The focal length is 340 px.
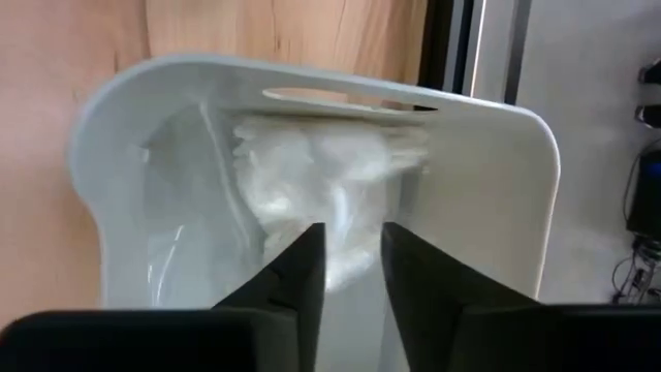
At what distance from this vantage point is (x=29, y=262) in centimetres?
12.5

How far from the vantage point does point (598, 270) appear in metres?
1.839

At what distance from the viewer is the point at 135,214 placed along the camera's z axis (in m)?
0.124

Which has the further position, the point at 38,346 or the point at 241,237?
the point at 241,237

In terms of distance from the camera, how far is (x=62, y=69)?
4.72 inches

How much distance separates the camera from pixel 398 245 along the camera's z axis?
0.288ft

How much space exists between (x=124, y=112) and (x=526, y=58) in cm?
162.7

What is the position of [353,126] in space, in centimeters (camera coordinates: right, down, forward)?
(1.0, -2.2, 13.0)

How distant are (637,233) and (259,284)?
8.060 feet

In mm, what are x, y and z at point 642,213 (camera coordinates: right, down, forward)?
(1700, 156, 1798)

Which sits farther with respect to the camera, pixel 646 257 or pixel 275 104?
pixel 646 257

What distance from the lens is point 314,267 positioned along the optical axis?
0.077 meters

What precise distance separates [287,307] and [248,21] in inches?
4.99

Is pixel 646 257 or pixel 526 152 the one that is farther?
pixel 646 257

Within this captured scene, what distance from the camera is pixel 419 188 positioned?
0.160 metres

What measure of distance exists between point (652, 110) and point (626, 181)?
396 mm

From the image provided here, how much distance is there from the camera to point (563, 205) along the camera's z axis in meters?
1.620
